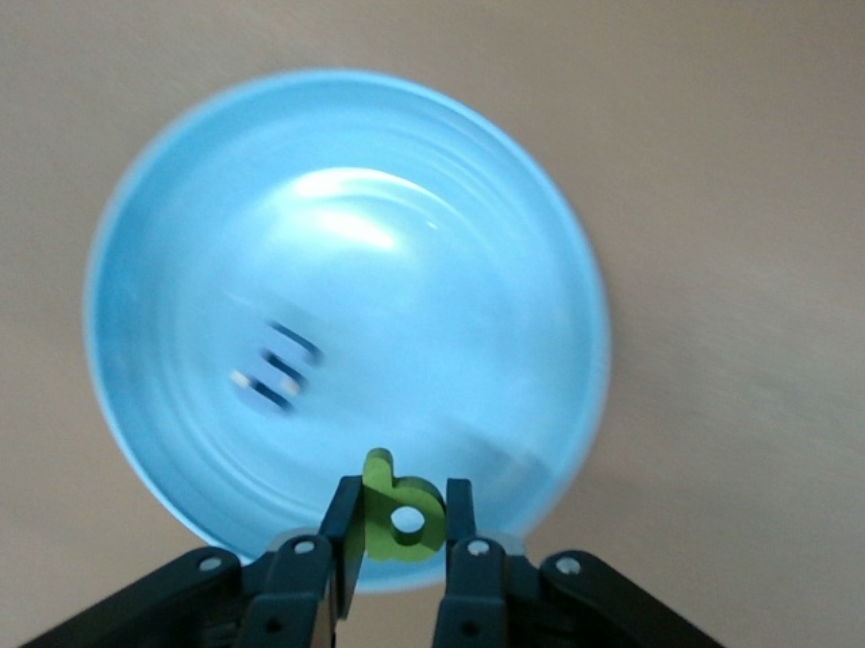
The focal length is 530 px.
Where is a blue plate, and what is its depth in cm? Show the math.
Location: (338, 226)
Opposite edges: (87, 333), (601, 285)
Span in pixels = sqrt((601 - 87)**2 + (333 - 285)**2) = 516 px
Physical span ~ 19.8 cm
Distance from the camera = focal length * physical span / span in pixels = 530 * 19.8 / 516 = 20.3 cm
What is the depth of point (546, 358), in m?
0.20
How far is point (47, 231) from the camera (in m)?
0.23
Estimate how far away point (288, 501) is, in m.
0.23
